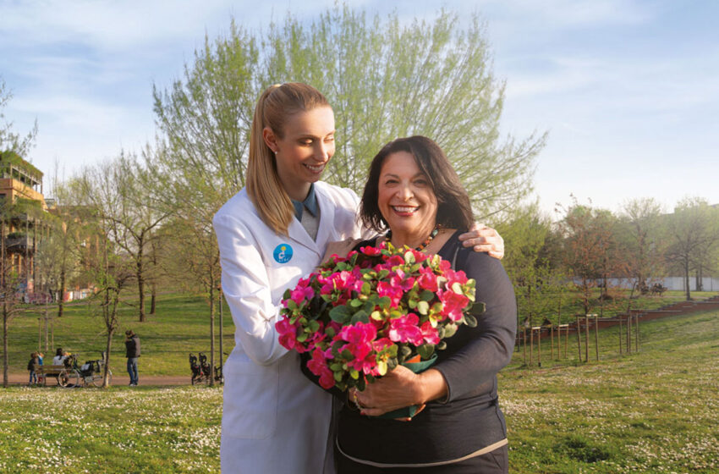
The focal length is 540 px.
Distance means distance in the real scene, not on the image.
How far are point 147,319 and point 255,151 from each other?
34.8 meters

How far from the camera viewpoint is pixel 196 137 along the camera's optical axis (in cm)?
1530

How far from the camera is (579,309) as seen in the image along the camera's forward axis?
3588 centimetres

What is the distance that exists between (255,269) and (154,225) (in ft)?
99.8

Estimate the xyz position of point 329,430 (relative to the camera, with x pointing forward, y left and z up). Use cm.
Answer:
(245, 14, -89)

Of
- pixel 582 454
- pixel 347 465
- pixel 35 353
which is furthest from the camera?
pixel 35 353

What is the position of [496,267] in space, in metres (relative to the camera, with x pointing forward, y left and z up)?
(2.10, -0.54, -0.12)

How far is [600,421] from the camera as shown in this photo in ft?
28.4

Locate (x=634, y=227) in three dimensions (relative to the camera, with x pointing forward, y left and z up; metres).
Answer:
(41.09, -21.14, 0.75)

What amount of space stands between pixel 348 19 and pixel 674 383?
1305 cm

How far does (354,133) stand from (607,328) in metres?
25.9

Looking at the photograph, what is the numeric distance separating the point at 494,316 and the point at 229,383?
1227 mm

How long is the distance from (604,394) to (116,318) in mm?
16528

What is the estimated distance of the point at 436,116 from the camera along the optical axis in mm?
15516

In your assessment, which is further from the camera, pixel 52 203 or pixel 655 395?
pixel 52 203

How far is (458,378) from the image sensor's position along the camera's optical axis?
1797mm

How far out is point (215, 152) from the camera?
1518cm

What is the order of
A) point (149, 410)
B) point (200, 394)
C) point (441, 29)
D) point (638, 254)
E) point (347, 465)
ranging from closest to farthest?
point (347, 465)
point (149, 410)
point (200, 394)
point (441, 29)
point (638, 254)

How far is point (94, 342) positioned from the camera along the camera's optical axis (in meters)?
28.2

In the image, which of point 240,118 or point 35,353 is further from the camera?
point 35,353

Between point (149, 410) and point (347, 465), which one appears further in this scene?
point (149, 410)

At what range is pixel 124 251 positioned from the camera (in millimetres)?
32344

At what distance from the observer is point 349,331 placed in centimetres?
159
